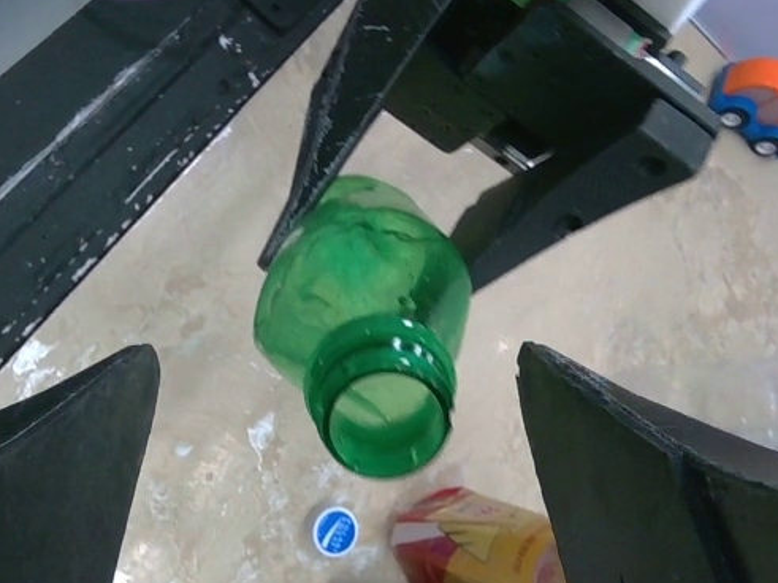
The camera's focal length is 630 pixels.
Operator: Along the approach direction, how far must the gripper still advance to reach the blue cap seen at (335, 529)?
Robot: ~44 mm
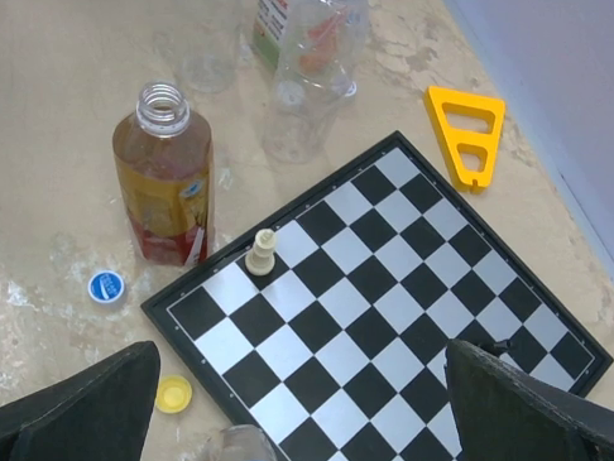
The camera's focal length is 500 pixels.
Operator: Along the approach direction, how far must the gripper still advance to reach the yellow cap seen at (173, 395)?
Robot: ~112 mm
